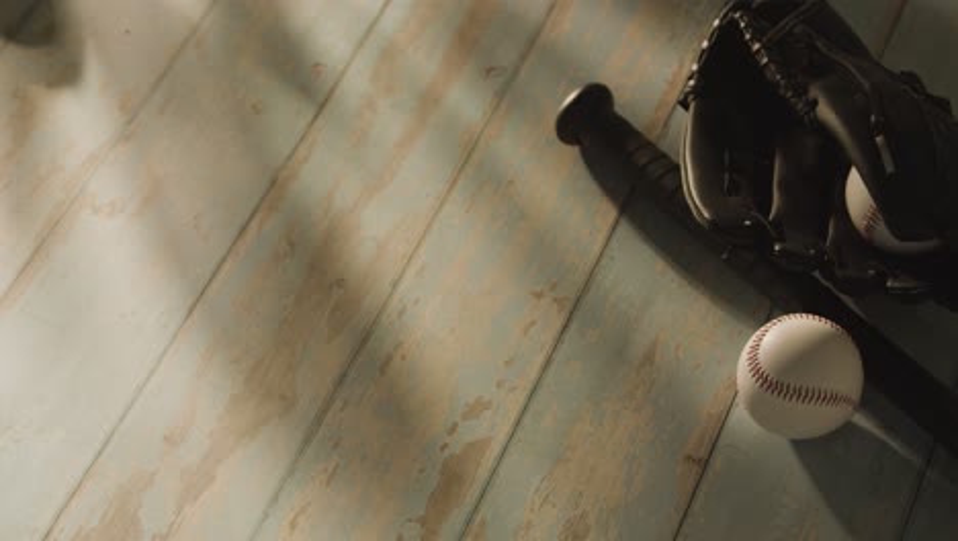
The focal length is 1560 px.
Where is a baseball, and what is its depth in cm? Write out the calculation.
Location: (801, 376)
Edge pixels: (739, 390), (860, 361)
Apparent size = sqrt((860 - 739)**2 + (390 - 361)**2) = 124 px
Actual size ~ 7.3 cm
Distance from the camera = focal length * actual size / apparent size = 1560 * 7.3 / 124 = 91.8 cm
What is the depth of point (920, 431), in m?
0.971
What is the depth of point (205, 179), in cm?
111.3
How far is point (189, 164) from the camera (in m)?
1.118
